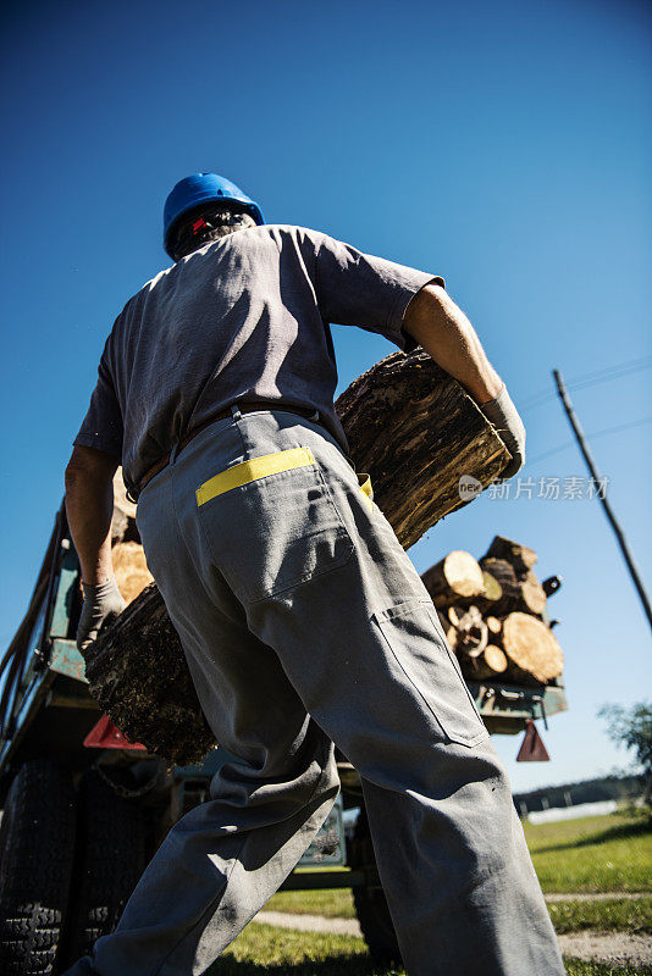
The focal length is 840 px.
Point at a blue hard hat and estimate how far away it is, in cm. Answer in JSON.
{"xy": [202, 195], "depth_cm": 203.2}
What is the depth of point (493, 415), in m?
1.64
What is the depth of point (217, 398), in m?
1.50
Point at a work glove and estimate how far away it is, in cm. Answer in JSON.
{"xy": [507, 428], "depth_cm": 167.3}
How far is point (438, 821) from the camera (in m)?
1.17
